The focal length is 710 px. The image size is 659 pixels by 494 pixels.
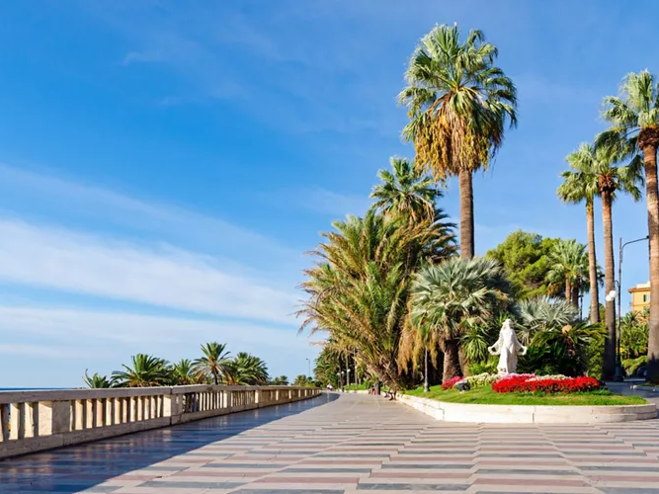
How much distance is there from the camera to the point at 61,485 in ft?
26.2

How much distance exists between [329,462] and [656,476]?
4.16 metres

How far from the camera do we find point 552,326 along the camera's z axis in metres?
28.2

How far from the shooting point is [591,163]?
156ft

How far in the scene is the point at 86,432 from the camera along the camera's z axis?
12.5 metres

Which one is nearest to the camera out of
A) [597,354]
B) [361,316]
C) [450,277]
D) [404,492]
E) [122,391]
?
[404,492]

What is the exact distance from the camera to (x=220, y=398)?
2201 cm

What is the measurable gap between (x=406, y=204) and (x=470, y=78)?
11383 millimetres

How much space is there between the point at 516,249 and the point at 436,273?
43569 mm

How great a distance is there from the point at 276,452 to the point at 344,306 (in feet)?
73.6

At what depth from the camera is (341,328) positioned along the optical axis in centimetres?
3422

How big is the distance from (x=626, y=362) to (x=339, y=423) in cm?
6083

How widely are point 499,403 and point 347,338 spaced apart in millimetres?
17616

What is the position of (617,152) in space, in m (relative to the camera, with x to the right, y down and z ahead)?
(15.36, -5.02, 37.65)

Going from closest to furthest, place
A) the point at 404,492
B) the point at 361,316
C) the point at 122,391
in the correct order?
the point at 404,492 < the point at 122,391 < the point at 361,316

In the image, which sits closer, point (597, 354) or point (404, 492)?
point (404, 492)

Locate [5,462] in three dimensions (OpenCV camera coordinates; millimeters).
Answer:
(-4506, 3002, 9853)

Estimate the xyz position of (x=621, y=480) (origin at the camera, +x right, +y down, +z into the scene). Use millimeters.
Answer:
(3325, 2656, 8040)

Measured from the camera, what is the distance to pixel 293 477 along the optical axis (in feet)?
27.9

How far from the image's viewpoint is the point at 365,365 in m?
38.7

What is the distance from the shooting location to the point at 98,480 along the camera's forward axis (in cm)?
836

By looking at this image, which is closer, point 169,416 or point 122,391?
point 122,391

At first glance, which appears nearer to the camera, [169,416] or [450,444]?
[450,444]
